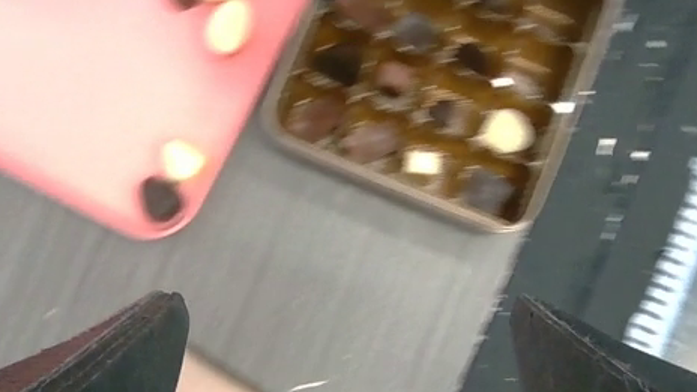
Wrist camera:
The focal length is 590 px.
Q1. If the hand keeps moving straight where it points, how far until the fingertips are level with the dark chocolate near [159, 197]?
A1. Approx. 19.4 cm

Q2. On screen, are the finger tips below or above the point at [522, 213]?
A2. Below

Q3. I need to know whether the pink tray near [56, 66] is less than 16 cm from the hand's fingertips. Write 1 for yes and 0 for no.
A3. 0

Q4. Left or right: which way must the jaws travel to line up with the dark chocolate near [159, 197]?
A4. Left

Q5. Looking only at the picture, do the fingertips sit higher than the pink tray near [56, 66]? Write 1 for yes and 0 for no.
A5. 0

